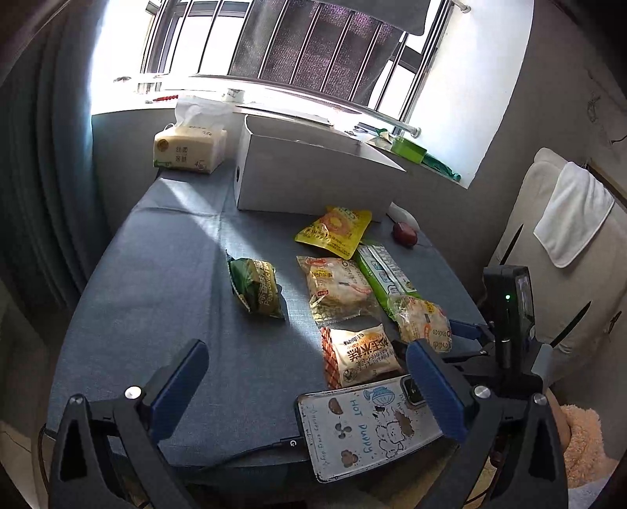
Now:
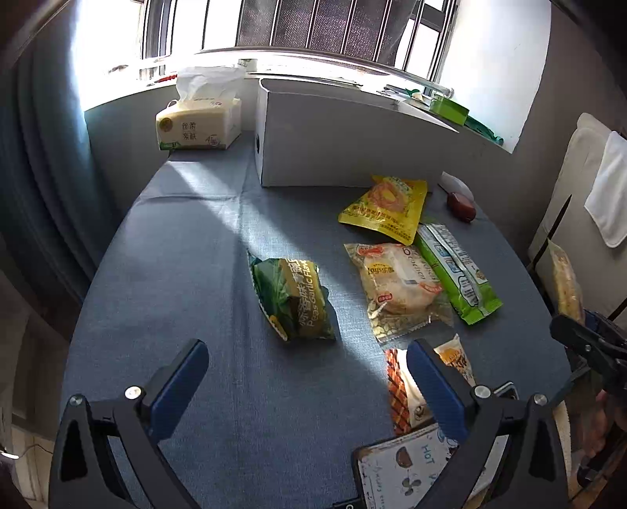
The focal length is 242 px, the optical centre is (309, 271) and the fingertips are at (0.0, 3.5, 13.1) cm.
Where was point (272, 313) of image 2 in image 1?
[241, 292]
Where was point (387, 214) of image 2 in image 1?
[333, 236]
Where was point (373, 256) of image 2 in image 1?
[317, 265]
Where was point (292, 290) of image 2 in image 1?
[255, 278]
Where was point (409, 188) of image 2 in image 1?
[356, 217]
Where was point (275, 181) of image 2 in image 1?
[249, 205]
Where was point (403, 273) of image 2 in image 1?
[339, 278]
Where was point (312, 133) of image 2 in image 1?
[282, 170]
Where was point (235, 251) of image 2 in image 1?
[215, 255]
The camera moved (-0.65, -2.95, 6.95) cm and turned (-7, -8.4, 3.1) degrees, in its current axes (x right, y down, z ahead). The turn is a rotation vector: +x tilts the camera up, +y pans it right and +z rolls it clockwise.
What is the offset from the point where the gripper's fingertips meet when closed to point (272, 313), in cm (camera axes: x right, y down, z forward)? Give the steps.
Same point in image 1: (241, 292)
Lens distortion: small
Without the rotation = (241, 292) rotated by (7, 8.4, -3.1) degrees = (279, 265)
Parallax in y = 265 − 313 = -48 px
Pixels from centre = 265 − 271 = -6 px
Depth = (focal length × move down − pixels from centre × move ahead) / parallax = (242 × (-2.95) − (-6) × 6.95) / (-48) = (-713.9 − (-41.7)) / (-48) = -672.2 / (-48) = 14.0 cm
Right of the camera = (x − centre x) × depth / focal length = (272 − 309) × 14.0 / 242 = -2.1 cm
Down from the camera = (y − centre y) × depth / focal length = (313 − 271) × 14.0 / 242 = 2.4 cm
From the fingertips = (right, down, depth) − fingertips = (-2.1, 2.4, 14.0) − (0.0, 3.5, 13.1) = (-2.1, -1.1, 0.9) cm
Is that point where the fingertips would close? maybe
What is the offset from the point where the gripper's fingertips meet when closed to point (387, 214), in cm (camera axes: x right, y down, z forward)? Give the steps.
Same point in image 1: (333, 236)
Lens distortion: too large to triangulate
Depth ≈ 23.4 cm
Right of the camera ≈ 8.0 cm
Down from the camera ≈ -5.8 cm
From the fingertips = (right, down, depth) − fingertips = (8.0, -5.8, 23.4) − (0.0, 3.5, 13.1) = (8.0, -9.3, 10.3) cm
Is that point where the fingertips would close? no
